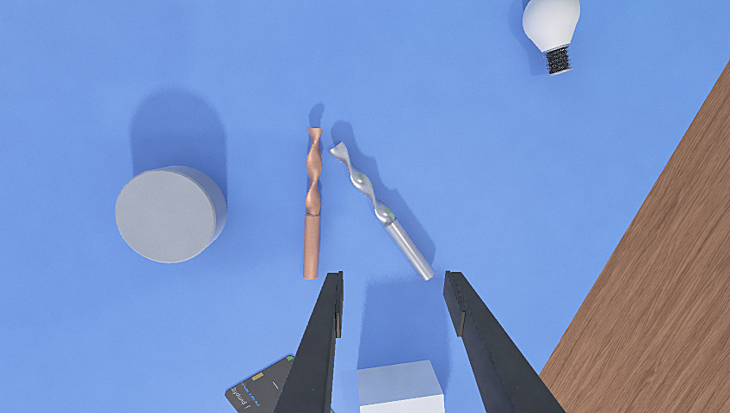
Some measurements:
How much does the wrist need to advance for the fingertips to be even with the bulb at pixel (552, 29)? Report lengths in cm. Roughly 12 centimeters
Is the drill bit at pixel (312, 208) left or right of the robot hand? Left
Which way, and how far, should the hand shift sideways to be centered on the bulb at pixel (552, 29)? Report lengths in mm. Right: 92 millimeters
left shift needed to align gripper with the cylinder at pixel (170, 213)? Yes
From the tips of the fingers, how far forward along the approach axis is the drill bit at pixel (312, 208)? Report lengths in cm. Roughly 11 centimeters
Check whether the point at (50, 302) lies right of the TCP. No
